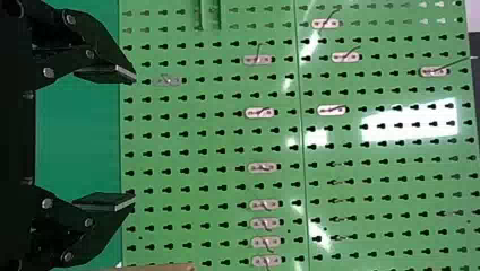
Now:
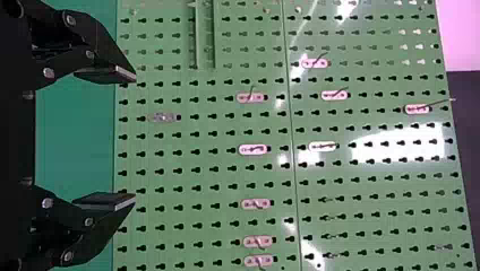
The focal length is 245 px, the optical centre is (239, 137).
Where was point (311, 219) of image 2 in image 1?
[319, 184]
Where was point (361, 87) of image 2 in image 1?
[374, 48]
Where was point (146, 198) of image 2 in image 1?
[153, 161]
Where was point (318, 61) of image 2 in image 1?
[329, 21]
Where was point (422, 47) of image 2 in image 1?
[443, 5]
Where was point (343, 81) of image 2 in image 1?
[355, 42]
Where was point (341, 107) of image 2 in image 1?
[352, 70]
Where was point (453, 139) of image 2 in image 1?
[471, 103]
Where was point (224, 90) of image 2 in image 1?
[230, 53]
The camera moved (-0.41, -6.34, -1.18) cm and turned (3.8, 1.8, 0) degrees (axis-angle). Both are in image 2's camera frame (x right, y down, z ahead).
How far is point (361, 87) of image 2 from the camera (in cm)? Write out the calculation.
Same point in image 1: (374, 48)
Lens distortion: small
With the camera's turn undone = (374, 48) rotated by (-3.8, -1.8, 0) degrees = (361, 67)
Disparity in y = 67 − 87 = -20 px
Pixels from centre = 67 − 137 = -70 px
Depth = (focal length × move down − pixels from centre × move ahead) ÷ disparity = (245 × (-6.34) − (-70) × (-1.18)) ÷ (-20) = (-1553.3 − 82.6) ÷ (-20) = -1635.9 ÷ (-20) = 81.8 cm
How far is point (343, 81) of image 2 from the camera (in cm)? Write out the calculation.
Same point in image 1: (355, 42)
Lens distortion: small
With the camera's turn undone = (355, 42) rotated by (-3.8, -1.8, 0) degrees = (343, 61)
Disparity in y = 61 − 81 = -20 px
Pixels from centre = 61 − 137 = -76 px
Depth = (focal length × move down − pixels from centre × move ahead) ÷ disparity = (245 × (-6.34) − (-76) × (-1.18)) ÷ (-20) = (-1553.3 − 89.68) ÷ (-20) = -1642.98 ÷ (-20) = 82.1 cm
